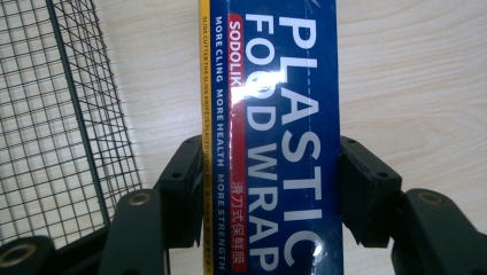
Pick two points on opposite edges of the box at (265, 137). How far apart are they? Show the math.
Physical size ≈ 4.7 cm
Edges: (204, 138), (339, 136)
Size in pixels = √((339 − 204)² + (138 − 136)²) = 135 px
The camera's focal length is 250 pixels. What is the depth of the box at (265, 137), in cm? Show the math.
Depth = focal length × physical size / size in pixels = 250 × 4.7 / 135 = 8.7 cm
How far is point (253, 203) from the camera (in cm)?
8.1
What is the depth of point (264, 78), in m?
0.084
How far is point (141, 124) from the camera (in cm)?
23.3
